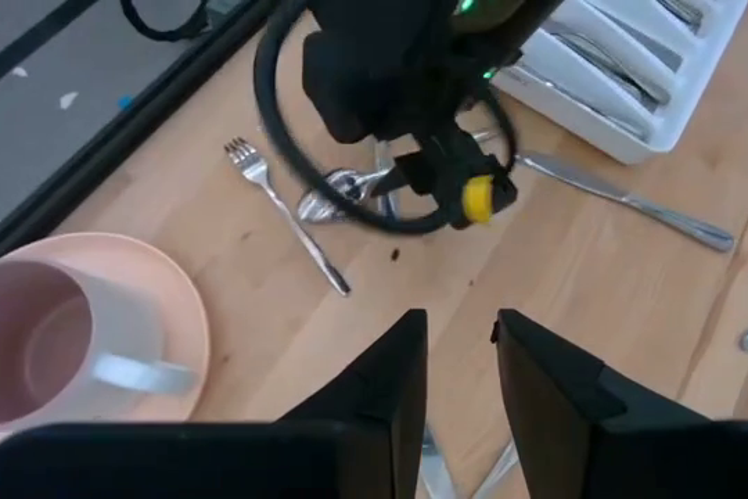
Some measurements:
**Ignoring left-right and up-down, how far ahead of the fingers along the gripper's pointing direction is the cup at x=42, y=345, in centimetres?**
17.0 centimetres

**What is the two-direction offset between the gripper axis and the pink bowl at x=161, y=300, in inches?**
8.2 inches left, 3.6 inches down

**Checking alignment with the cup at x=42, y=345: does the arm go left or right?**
Left

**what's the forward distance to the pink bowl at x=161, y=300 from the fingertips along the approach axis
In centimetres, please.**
20.5 centimetres

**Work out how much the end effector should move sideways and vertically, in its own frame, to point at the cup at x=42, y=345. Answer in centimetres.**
27.7 centimetres left, 11.0 centimetres down

